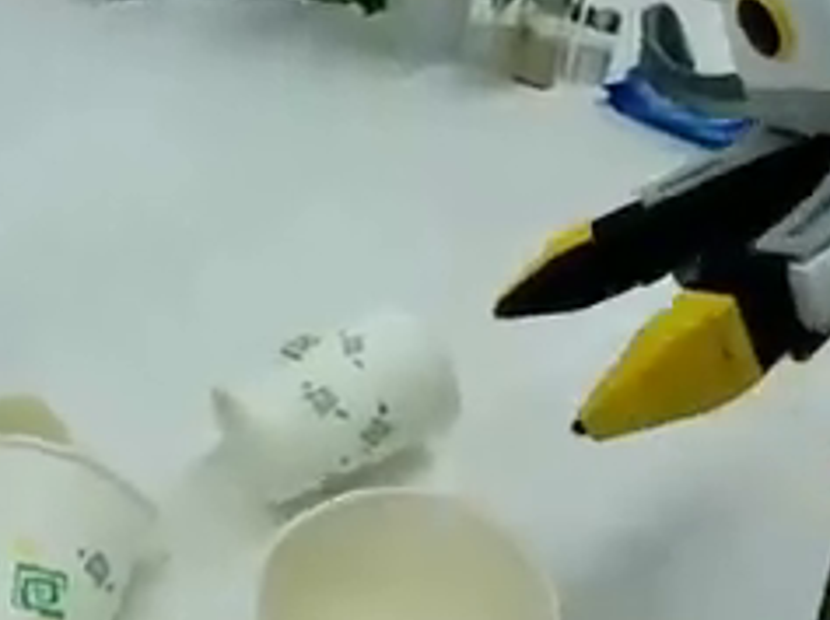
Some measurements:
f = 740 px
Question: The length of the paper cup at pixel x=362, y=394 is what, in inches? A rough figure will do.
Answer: ~4 inches

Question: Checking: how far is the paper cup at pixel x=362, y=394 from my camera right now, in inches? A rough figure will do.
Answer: ~11 inches

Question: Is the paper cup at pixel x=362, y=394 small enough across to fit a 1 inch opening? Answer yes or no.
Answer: No

